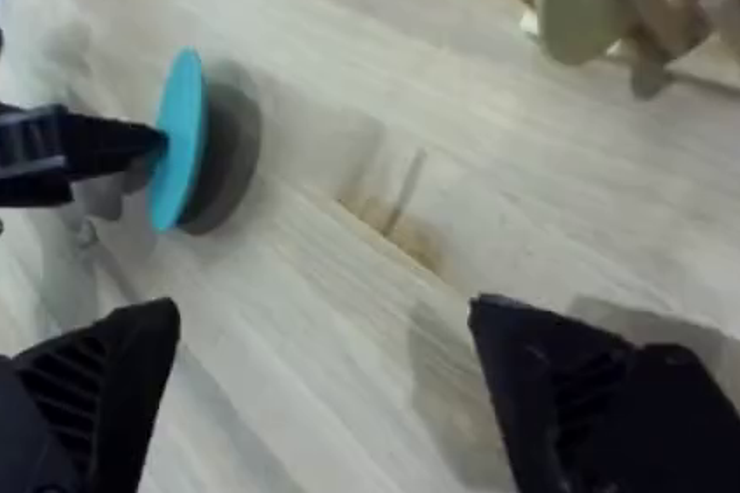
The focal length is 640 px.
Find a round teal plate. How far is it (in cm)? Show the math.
Pixel: (182, 116)
Edges: (170, 227), (189, 50)
Span in pixels = √((189 - 170)² + (227 - 50)²) = 178 px
Physical span ≈ 10.8 cm
Depth = focal length × physical span / span in pixels = 640 × 10.8 / 178 = 38.8 cm
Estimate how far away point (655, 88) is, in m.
0.237
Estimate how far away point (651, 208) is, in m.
0.234
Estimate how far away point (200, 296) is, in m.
0.406
